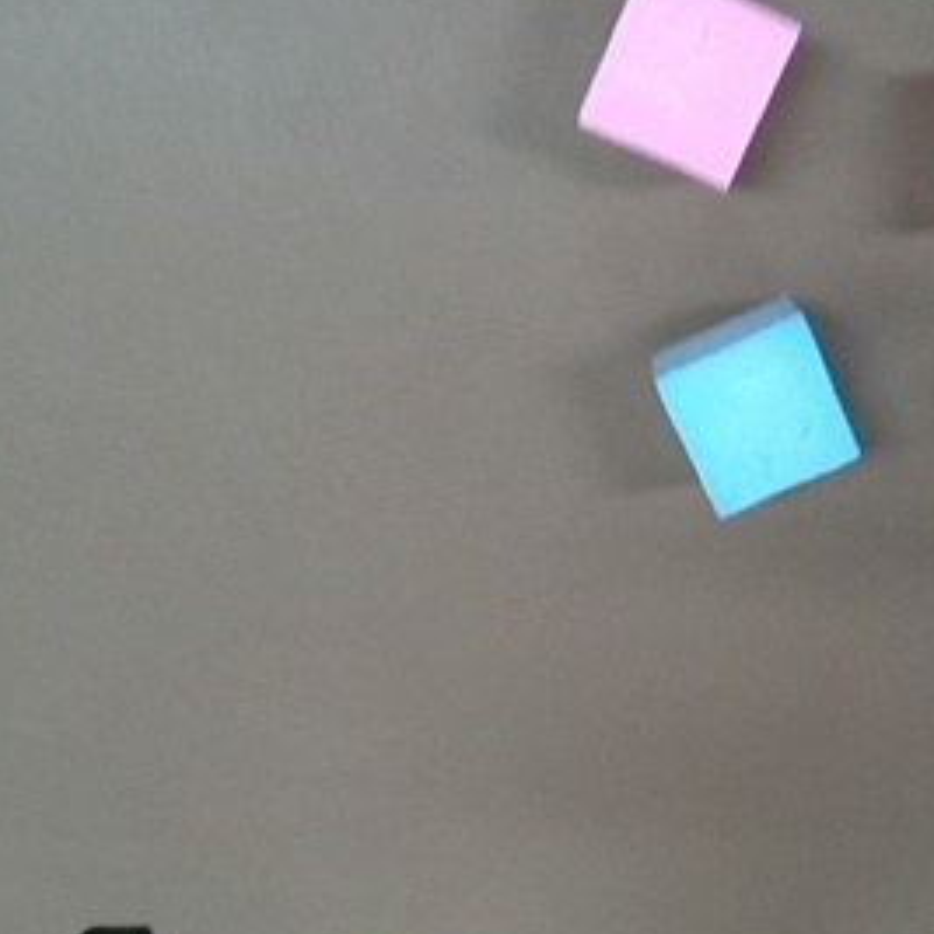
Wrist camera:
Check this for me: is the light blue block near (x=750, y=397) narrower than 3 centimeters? No.
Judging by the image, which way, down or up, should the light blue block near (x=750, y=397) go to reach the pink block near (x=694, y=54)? Up.
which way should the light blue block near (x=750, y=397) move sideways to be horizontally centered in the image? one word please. Left.
